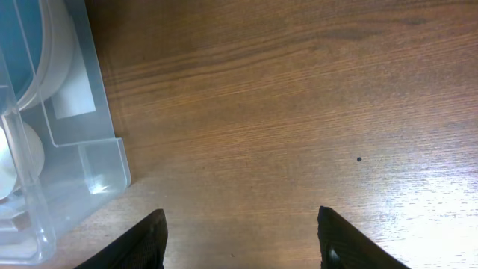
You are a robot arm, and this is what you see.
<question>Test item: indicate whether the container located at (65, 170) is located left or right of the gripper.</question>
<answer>Left</answer>
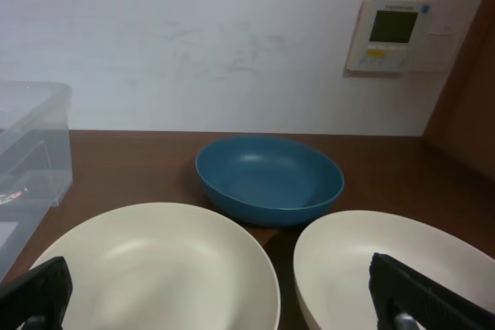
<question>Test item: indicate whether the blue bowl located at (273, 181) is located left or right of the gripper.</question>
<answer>Right</answer>
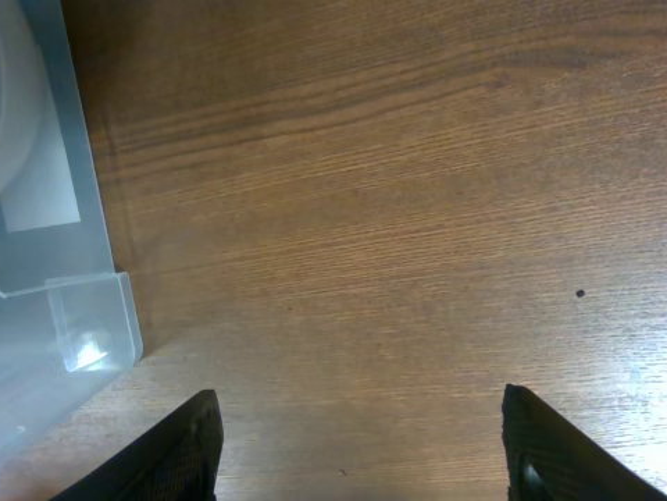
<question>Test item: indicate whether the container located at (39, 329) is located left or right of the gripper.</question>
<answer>Left</answer>
